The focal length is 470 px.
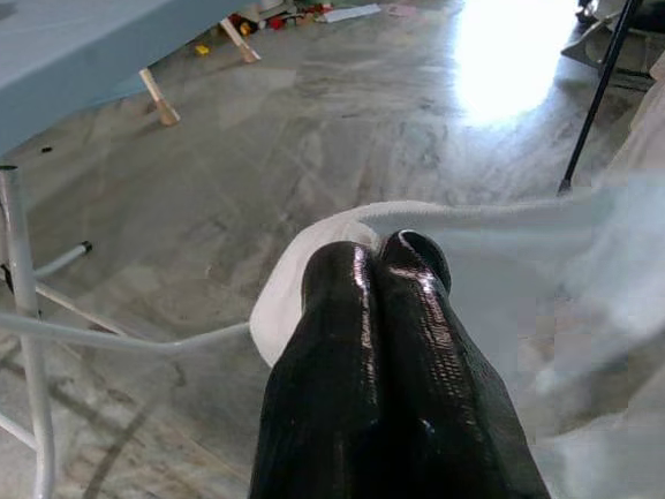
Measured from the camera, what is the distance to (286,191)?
1.285 meters

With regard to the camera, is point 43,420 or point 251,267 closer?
point 43,420

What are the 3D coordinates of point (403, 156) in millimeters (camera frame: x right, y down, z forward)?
(215, -280, 1380)

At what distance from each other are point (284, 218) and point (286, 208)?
0.122ft

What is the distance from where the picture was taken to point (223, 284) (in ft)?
3.545

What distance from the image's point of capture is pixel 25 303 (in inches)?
24.97

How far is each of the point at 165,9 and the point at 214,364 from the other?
0.688 m

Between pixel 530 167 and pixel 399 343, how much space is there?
1408 mm

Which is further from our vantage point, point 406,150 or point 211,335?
point 406,150

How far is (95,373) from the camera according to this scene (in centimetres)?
94.2

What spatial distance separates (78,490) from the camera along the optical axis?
0.804 meters

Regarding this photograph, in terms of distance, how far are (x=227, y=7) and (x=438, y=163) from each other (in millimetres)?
949

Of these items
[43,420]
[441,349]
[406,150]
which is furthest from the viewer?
[406,150]

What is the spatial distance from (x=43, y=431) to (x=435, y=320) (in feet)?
2.781

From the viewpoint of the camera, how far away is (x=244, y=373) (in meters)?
0.930

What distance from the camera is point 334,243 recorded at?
0.309 ft

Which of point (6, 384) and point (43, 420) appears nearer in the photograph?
point (43, 420)

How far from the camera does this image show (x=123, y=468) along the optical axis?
2.703ft

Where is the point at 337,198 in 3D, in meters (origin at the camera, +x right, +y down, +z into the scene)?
(0.014, -0.138, 1.259)

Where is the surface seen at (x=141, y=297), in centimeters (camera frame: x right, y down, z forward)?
(-43.6, 11.0, 106.1)

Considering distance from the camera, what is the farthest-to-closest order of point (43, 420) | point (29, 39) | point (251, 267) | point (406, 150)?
point (406, 150)
point (251, 267)
point (43, 420)
point (29, 39)

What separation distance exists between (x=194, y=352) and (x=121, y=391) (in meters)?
0.153

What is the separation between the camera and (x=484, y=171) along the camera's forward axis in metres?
1.329
